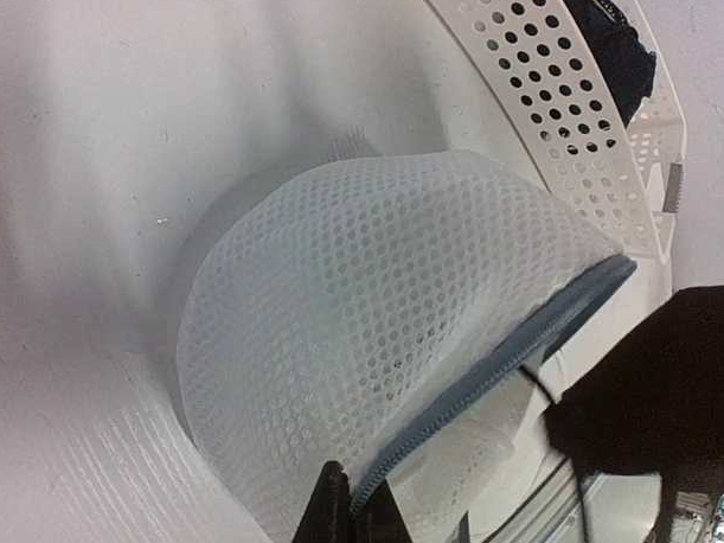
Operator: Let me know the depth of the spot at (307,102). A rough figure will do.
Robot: 7 inches.
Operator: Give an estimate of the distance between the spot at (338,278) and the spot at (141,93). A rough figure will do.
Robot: 5 inches.
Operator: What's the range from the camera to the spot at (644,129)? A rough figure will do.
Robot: 14 inches.
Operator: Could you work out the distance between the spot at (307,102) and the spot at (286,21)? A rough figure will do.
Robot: 2 inches.
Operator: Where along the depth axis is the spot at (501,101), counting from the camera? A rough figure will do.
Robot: 10 inches.
